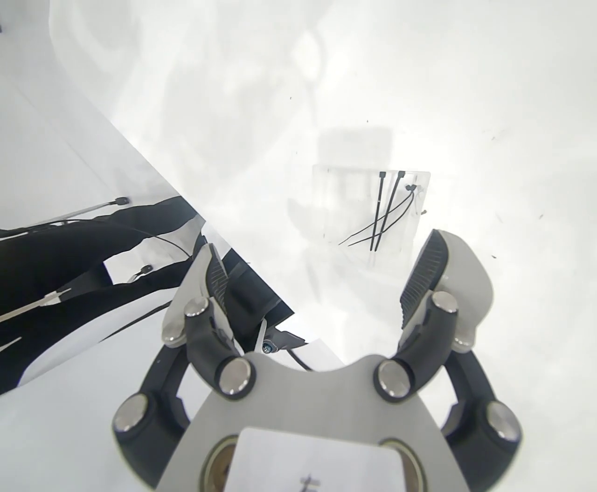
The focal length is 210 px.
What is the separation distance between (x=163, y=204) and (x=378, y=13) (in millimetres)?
1015

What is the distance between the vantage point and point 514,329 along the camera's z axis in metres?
0.206

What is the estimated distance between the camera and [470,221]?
0.616 feet

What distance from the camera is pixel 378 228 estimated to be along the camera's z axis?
0.215 metres

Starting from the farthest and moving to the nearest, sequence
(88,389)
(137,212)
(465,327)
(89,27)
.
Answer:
1. (137,212)
2. (89,27)
3. (88,389)
4. (465,327)

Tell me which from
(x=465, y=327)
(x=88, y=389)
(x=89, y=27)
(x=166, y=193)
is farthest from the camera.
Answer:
(x=166, y=193)

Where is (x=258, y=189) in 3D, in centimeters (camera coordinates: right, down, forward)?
(-6.8, -4.8, 24.3)

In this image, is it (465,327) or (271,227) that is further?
(271,227)

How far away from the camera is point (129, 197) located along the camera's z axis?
1252mm

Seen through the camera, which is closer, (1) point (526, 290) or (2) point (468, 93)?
(2) point (468, 93)

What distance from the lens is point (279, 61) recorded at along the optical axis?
0.193 m

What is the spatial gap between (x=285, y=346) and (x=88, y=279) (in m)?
0.738

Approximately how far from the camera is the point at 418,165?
186mm

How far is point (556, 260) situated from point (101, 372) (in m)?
0.430

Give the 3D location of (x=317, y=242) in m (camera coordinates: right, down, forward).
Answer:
(0.001, 0.014, 0.241)

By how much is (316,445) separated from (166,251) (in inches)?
65.07

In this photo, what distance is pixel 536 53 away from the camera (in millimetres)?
144

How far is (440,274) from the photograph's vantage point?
8.3 cm

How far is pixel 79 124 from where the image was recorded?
118.6cm

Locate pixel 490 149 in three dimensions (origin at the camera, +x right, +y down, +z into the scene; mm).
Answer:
(141, -65, 168)

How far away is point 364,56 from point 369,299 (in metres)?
0.239

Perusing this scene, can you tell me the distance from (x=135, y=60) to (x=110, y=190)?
148.1cm

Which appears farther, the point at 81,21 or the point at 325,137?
the point at 81,21
